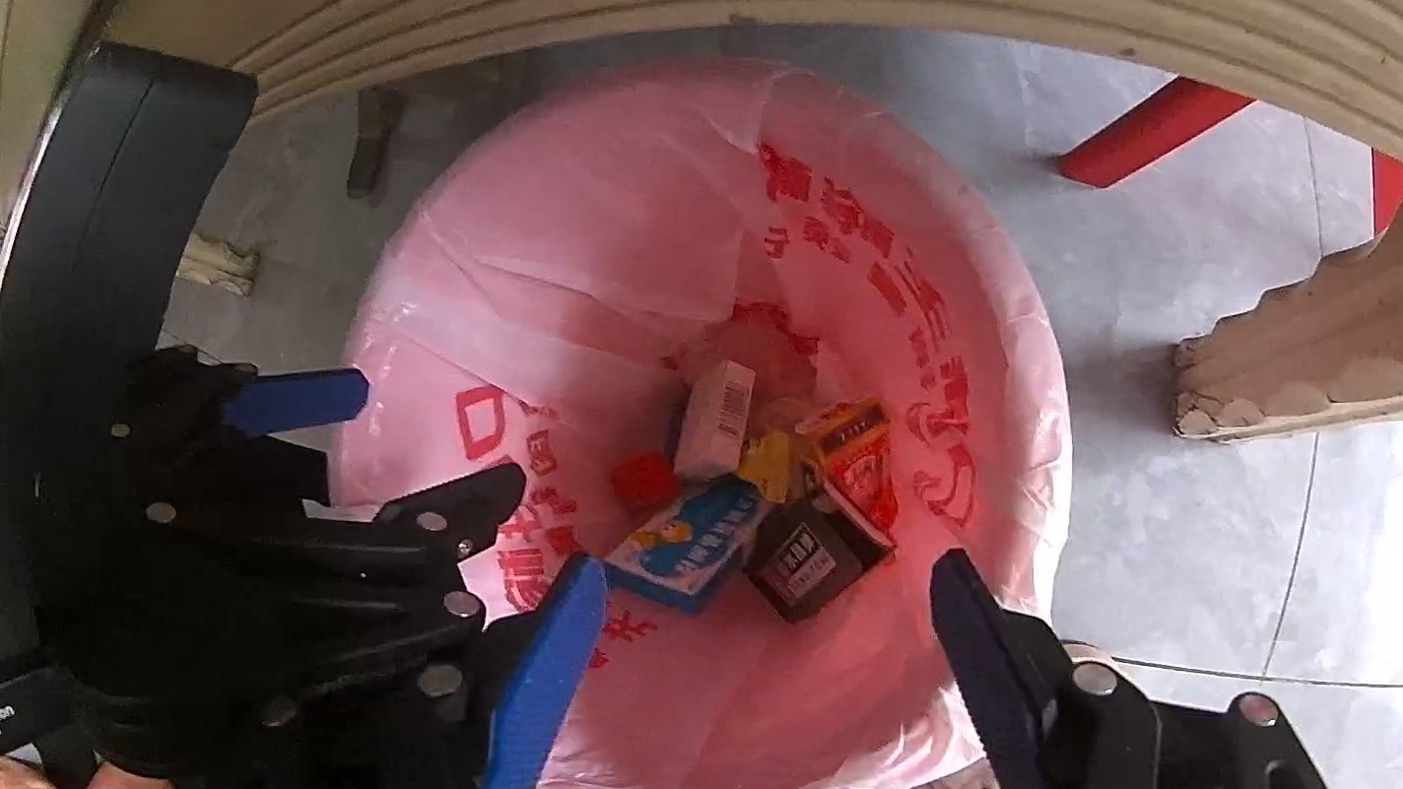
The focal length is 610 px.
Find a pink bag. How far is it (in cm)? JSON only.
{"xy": [576, 274], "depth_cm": 27.2}
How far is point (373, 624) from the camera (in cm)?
8.3
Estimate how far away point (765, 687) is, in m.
0.239
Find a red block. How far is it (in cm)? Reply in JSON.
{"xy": [637, 476], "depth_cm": 36.4}
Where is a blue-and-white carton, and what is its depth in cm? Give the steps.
Location: (687, 542)
Opposite edges: (639, 595), (755, 486)
Size in pixels = sqrt((755 - 639)^2 + (595 - 486)^2) = 159 px
Actual size: about 9.1 cm
Distance = focal length * actual size / size in pixels = 610 * 9.1 / 159 = 34.9 cm
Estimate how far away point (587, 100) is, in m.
0.185
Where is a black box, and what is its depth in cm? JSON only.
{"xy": [805, 561], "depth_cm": 31.3}
